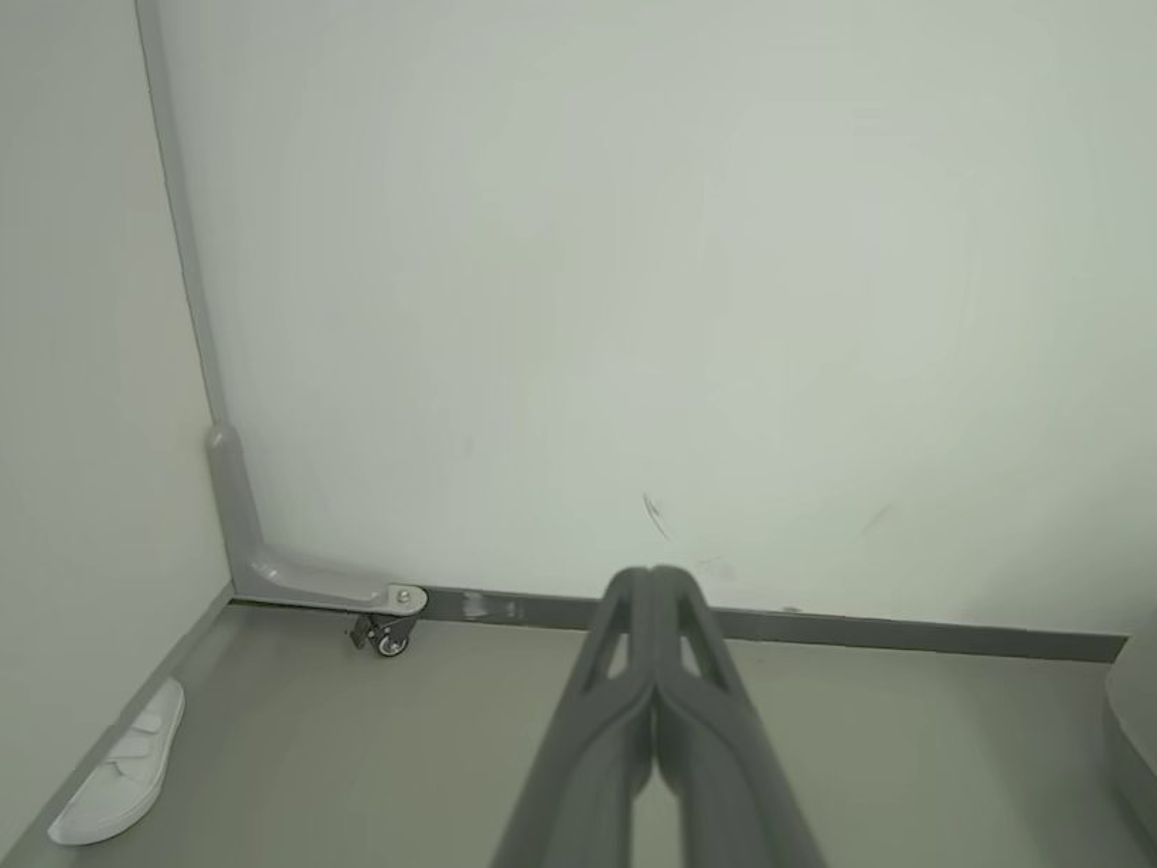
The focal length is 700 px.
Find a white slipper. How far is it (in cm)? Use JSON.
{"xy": [119, 790], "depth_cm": 55.8}
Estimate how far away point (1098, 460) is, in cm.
76.4
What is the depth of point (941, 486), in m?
0.77
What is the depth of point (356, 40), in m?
0.54
